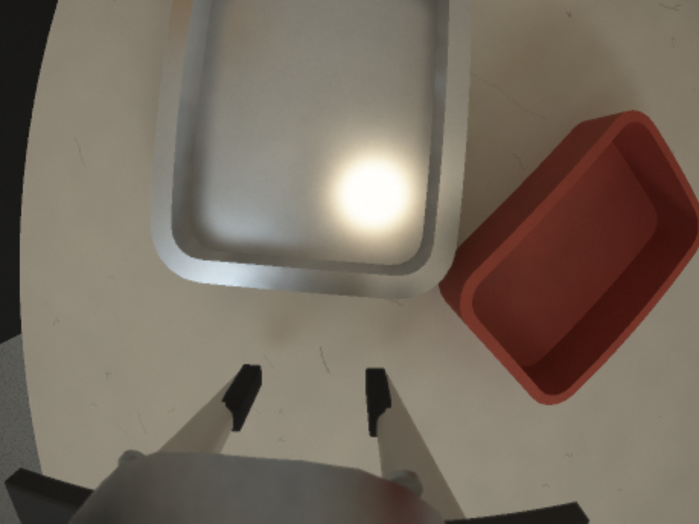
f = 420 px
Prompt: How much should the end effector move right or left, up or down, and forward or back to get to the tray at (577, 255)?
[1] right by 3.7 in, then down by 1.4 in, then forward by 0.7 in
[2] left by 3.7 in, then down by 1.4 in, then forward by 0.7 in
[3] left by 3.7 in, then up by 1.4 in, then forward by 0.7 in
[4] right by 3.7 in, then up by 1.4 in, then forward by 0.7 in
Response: 4

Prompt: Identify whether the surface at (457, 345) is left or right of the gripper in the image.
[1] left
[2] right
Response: 2

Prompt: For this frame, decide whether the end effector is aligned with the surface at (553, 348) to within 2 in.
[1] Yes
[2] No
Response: 2

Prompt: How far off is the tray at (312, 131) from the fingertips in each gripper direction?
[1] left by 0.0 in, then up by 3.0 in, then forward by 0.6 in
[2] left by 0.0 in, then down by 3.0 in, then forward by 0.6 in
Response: 1

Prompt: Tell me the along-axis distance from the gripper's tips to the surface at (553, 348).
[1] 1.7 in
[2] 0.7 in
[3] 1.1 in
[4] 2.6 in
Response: 2

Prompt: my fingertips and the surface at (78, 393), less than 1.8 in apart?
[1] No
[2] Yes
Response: 1

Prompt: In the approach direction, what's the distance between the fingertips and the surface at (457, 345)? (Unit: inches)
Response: 0.8 in

